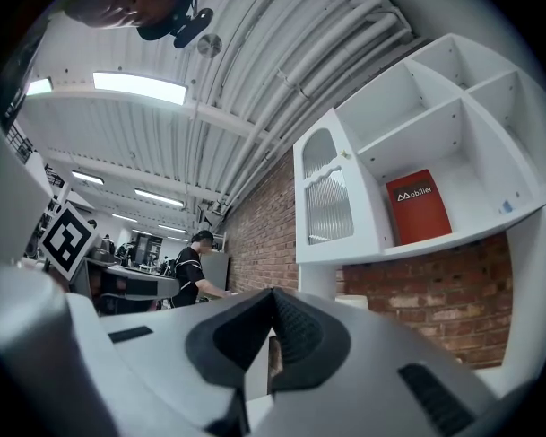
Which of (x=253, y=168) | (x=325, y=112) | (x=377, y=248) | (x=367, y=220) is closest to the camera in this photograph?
(x=377, y=248)

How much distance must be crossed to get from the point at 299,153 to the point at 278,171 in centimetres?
95.6

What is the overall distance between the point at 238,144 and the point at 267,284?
1.933 metres

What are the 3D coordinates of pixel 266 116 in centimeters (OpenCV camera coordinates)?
(-5.9, -96.5, 110.5)

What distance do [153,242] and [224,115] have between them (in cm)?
468.1

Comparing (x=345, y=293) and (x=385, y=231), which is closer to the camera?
(x=385, y=231)

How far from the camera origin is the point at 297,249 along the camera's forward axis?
1.680ft

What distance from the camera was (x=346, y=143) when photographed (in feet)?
1.349

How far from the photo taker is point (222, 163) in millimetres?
2260

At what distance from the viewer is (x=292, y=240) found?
3.471 feet

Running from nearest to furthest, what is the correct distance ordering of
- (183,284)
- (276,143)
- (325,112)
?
(325,112), (183,284), (276,143)

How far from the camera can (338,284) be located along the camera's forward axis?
2.078 ft

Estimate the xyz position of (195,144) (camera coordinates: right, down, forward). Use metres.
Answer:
(-1.220, -1.158, 1.806)

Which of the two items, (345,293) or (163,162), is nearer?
(345,293)

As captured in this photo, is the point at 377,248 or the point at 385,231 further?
the point at 385,231

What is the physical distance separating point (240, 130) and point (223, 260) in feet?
6.861

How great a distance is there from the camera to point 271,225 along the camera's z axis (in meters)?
1.415

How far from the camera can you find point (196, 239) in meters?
1.470

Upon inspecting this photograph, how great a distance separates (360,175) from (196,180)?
10.371ft

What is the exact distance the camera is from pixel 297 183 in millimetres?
619

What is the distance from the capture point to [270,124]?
1.486 meters

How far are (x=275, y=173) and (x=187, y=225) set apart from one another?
3.950 meters

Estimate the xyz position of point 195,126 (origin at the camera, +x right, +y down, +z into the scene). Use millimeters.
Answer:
(-1063, -1271, 1522)
